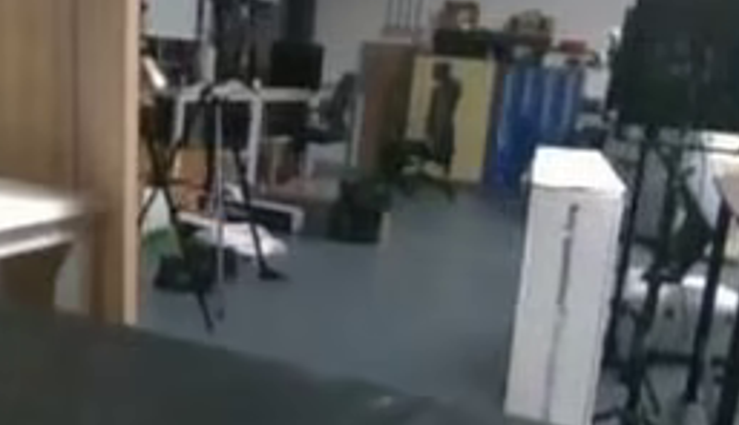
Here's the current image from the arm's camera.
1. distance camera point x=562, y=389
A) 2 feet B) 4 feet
B
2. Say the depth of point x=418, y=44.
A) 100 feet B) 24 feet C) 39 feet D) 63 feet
B
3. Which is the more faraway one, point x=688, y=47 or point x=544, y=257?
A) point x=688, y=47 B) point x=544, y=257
A
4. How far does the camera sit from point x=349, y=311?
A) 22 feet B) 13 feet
B
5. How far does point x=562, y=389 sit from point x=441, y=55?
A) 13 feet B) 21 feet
B
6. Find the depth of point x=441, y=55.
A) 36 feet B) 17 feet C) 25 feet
C
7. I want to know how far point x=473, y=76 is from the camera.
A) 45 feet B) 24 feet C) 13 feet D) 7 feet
B
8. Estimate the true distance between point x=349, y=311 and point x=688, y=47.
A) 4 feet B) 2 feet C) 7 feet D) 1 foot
C
